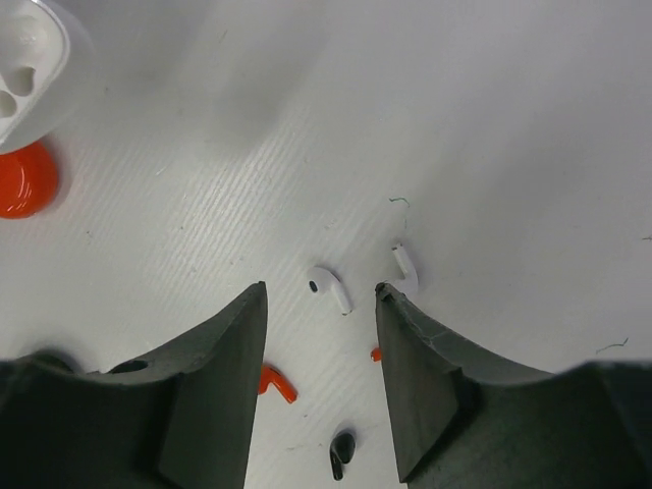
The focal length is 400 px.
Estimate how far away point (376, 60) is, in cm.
19.4
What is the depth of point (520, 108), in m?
0.190
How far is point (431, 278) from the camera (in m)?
0.210
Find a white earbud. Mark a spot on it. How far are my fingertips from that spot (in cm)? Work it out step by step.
Where the fingertips would meet: pixel (321, 290), depth ≈ 14.9 cm
White earbud: pixel (322, 282), depth ≈ 21.2 cm
Ahead = object depth - fingertip depth = 21.2 - 14.9 = 6.3 cm
Right of the fingertips ≈ 0.0 cm
Down from the fingertips ≈ 0.3 cm
Straight-line distance = √(ahead² + right² + down²) = √(6.3² + 0.0² + 0.3²) = 6.3 cm
